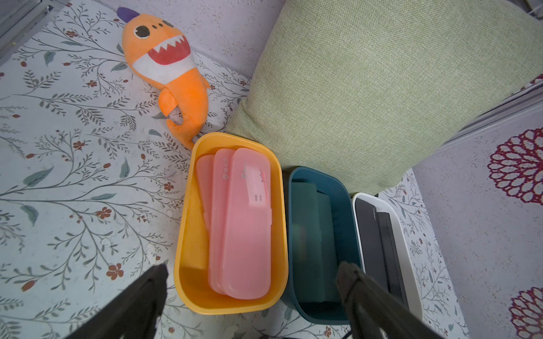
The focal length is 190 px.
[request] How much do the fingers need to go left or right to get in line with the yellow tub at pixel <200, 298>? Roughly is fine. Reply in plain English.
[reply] The horizontal offset in the image from the tool tip to the yellow tub at pixel <200, 298> is 7 centimetres left.
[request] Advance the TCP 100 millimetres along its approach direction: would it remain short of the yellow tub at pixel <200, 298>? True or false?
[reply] false
